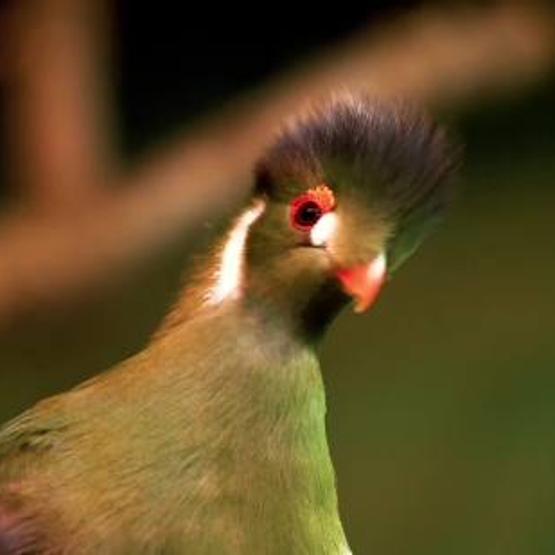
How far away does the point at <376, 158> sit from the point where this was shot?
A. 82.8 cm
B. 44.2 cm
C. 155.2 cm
B. 44.2 cm
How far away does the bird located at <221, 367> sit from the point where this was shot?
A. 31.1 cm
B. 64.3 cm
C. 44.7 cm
C. 44.7 cm
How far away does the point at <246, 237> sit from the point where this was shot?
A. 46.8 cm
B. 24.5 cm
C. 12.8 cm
A. 46.8 cm
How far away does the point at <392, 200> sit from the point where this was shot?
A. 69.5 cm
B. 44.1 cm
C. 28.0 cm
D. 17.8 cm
B. 44.1 cm
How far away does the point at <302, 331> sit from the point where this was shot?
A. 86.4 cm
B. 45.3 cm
B. 45.3 cm
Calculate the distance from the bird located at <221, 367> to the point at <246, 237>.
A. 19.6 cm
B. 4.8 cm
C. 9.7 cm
B. 4.8 cm
